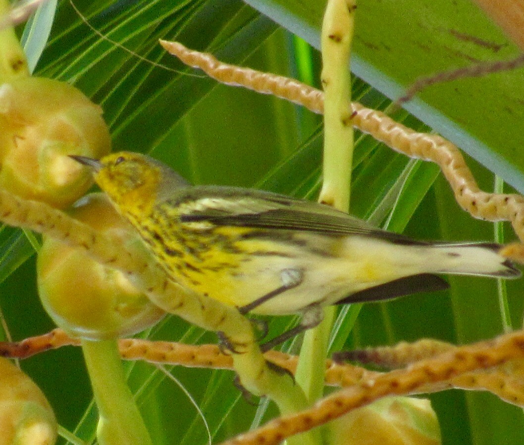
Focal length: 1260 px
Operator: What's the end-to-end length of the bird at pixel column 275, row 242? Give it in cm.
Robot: 12.5 cm
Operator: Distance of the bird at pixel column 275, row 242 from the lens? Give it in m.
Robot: 0.357 m
